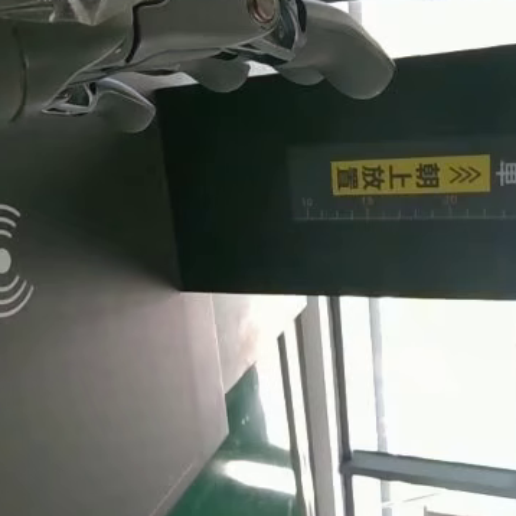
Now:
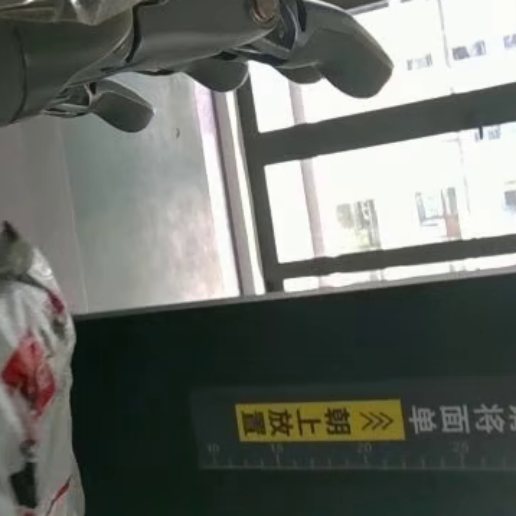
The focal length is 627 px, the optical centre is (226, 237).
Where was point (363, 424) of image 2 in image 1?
[452, 178]
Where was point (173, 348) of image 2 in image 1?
[274, 111]
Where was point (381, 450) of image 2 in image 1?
[465, 201]
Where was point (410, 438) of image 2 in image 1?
[494, 190]
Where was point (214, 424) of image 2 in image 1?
[308, 180]
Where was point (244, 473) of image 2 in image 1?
[334, 225]
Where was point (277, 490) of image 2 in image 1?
[363, 239]
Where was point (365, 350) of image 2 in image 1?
[461, 109]
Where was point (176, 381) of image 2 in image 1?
[275, 142]
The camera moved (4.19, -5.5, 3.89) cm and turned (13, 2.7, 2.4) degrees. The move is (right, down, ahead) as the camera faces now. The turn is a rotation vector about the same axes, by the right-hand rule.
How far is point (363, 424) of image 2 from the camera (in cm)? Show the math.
In image 1: (452, 178)
Lens distortion: small
With the camera's turn undone = (452, 178) rotated by (-13, -2.7, -2.4) degrees = (420, 312)
Shift in y = 312 - 424 = -112 px
Pixels from centre = 312 - 237 = 75 px
Depth = (focal length · move down - pixels from centre · move ahead) / shift = (627 · (-5.5) - 75 · 3.89) / (-112) = (-3448.5 - 291.75) / (-112) = -3740.25 / (-112) = 33.4 cm
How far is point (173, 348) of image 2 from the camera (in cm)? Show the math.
In image 1: (274, 111)
Lens distortion: small
With the camera's turn undone = (274, 111) rotated by (-13, -2.7, -2.4) degrees = (241, 254)
Shift in y = 254 - 348 = -94 px
Pixels from centre = 254 - 237 = 17 px
Depth = (focal length · move down - pixels from centre · move ahead) / shift = (627 · (-5.5) - 17 · 3.89) / (-94) = (-3448.5 - 66.13) / (-94) = -3514.63 / (-94) = 37.4 cm
